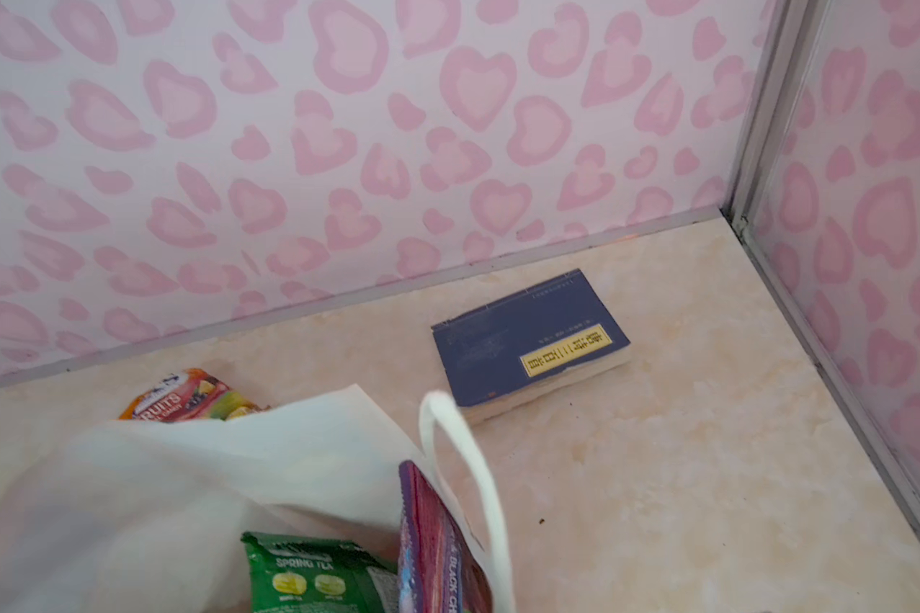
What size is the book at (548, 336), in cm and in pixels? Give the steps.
Real size: about 18.3 cm
Endpoints: (447, 377), (608, 312)
Apparent size = sqrt((608 - 447)^2 + (377 - 312)^2) = 174 px
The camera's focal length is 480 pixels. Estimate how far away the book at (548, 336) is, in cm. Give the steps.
Distance = focal length * real size / apparent size = 480 * 18.3 / 174 = 50.5 cm
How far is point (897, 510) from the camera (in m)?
0.392
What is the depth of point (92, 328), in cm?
61.2
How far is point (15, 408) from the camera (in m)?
0.590
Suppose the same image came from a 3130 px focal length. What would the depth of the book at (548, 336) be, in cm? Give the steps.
Distance = focal length * real size / apparent size = 3130 * 18.3 / 174 = 329.2 cm
